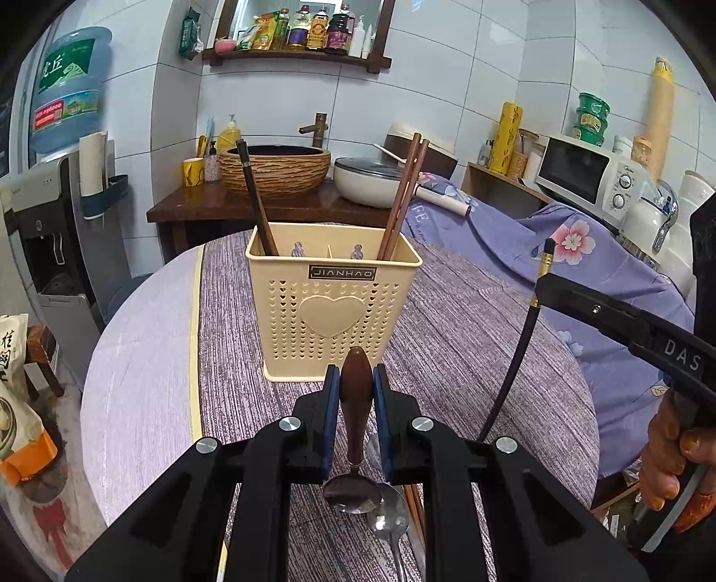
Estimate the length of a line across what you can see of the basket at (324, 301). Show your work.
Real size: about 13.0 cm
Opposite edges: (254, 302), (404, 302)
Apparent size = 404 - 254 = 150 px
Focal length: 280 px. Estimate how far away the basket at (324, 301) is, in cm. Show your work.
Depth = focal length * real size / apparent size = 280 * 13.0 / 150 = 24.3 cm
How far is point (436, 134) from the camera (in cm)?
107.7
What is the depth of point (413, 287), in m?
0.489
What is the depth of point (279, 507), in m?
0.048
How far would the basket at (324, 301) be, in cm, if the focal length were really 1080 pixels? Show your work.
Depth = focal length * real size / apparent size = 1080 * 13.0 / 150 = 93.6 cm
